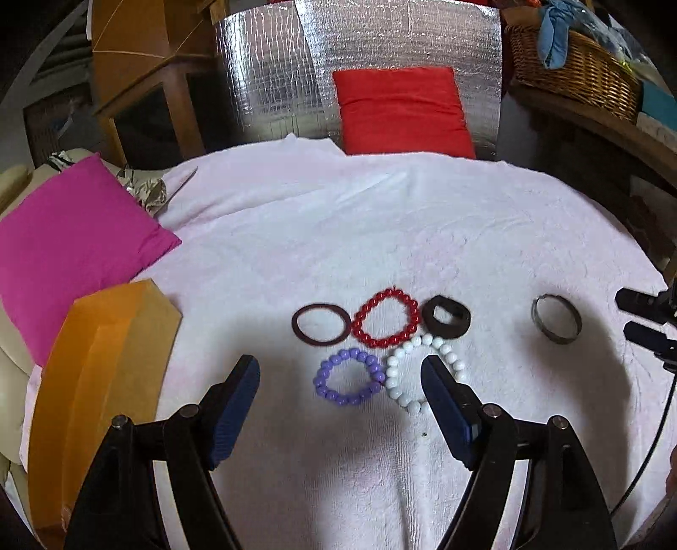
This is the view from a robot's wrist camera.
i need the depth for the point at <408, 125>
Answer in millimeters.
Its depth is about 614 millimeters.
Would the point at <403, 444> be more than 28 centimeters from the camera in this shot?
No.
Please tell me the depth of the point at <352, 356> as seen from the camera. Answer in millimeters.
The depth is 214 millimeters.
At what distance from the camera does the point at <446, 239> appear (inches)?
11.8 inches, roughly.
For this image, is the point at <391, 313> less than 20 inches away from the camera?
Yes.
